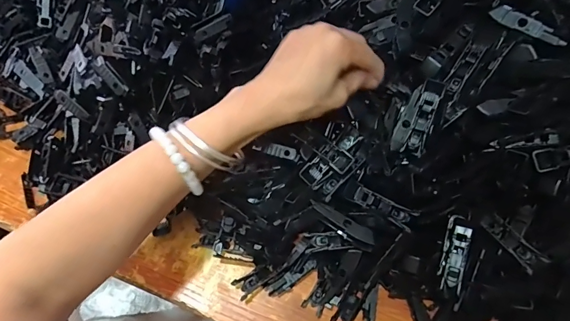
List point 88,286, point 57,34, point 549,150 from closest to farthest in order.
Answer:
point 88,286, point 549,150, point 57,34

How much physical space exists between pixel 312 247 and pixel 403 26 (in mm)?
221

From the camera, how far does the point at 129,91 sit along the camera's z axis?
0.371 meters

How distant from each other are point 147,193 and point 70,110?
0.642ft

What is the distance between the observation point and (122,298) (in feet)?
1.463

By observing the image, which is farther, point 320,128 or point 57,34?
point 57,34

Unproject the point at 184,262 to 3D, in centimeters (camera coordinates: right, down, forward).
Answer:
(-10.3, 10.5, 38.3)

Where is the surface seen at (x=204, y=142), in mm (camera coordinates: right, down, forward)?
(-59, -13, 277)

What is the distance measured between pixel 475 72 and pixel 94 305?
47.5 cm

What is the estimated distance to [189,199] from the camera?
401mm

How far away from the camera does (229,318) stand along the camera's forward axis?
366mm

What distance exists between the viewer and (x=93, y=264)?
0.803 ft

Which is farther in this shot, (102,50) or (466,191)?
(102,50)

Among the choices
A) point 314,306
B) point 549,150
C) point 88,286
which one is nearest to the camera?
point 88,286

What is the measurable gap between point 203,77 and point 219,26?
5.8 cm

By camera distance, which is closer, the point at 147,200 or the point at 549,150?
the point at 147,200

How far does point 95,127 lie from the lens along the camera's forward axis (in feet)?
1.262

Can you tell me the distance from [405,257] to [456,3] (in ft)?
0.788

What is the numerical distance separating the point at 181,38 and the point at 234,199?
0.179 m

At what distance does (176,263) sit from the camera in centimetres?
38.3

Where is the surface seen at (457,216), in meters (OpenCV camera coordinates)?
(0.161, 0.052, 0.350)

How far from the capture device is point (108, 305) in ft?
1.436

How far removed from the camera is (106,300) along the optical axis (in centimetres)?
44.0
